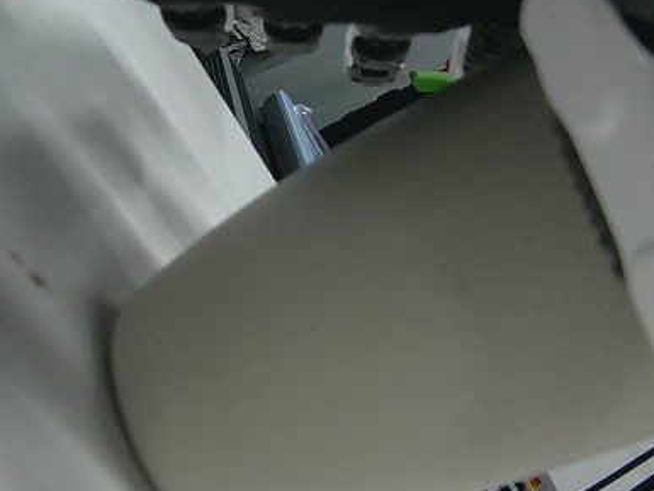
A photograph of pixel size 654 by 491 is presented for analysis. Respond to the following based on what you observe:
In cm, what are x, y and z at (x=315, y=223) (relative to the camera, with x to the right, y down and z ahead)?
(-0.2, -0.3, 11.7)

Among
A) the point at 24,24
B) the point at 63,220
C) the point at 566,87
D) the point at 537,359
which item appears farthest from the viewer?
the point at 24,24

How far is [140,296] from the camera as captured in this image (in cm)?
14.4

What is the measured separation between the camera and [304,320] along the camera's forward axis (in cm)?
11.6

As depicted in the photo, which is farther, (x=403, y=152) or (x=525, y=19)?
(x=403, y=152)

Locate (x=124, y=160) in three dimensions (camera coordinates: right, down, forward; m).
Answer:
(-0.058, -0.025, 0.225)

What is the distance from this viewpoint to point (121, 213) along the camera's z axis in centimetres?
20.0

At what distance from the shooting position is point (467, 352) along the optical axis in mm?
107

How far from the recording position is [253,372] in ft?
0.400

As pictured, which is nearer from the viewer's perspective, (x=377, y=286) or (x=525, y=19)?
(x=525, y=19)

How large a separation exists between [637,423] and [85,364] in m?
0.094

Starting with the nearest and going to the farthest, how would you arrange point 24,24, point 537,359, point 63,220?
point 537,359
point 63,220
point 24,24

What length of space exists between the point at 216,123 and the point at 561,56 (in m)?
0.327

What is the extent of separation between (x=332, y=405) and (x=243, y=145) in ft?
1.087

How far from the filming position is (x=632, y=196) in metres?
0.078

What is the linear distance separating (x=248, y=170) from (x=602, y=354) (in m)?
0.319

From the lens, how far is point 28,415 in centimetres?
11.9

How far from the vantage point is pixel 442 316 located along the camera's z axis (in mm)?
107

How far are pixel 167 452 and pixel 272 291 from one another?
0.037 metres

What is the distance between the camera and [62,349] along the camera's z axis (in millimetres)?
139

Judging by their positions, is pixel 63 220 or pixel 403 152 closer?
pixel 403 152

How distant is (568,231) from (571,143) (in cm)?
1.2

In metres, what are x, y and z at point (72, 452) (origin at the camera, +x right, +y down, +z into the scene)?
(-0.041, 0.033, 0.126)
